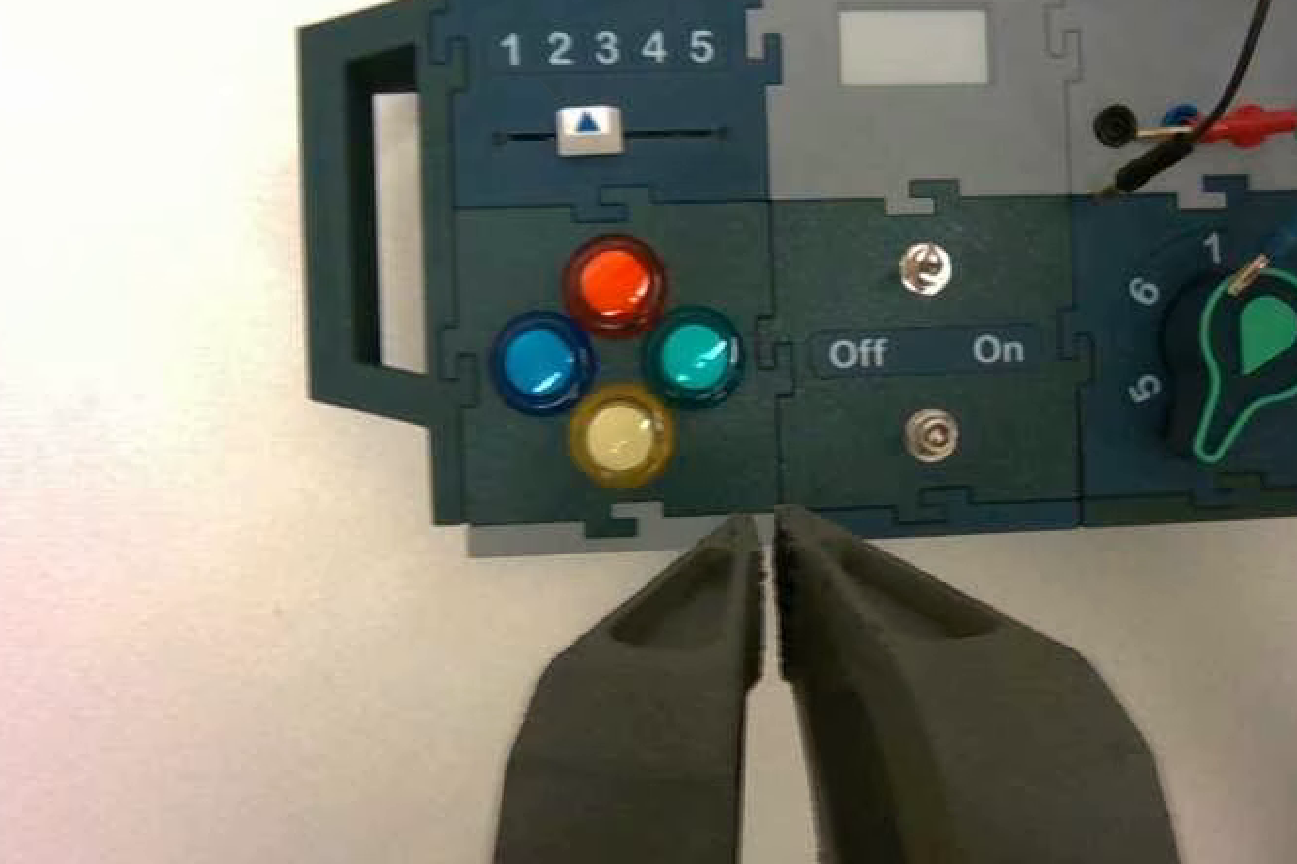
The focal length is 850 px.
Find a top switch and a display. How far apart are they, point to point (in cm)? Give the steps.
Top switch: at (925, 271), depth ≈ 27.7 cm
Display: at (912, 48), depth ≈ 27.8 cm
Difference across the image ≈ 7.4 cm
Depth difference = 27.8 - 27.7 = 0.1 cm
Distance = √(difference across the image² + depth difference²) = √(7.4² + 0.1²) = 7.4 cm
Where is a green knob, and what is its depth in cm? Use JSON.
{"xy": [1258, 361], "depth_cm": 26.2}
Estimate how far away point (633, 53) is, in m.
0.272
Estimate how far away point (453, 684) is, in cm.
31.9
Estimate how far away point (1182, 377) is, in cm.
27.4
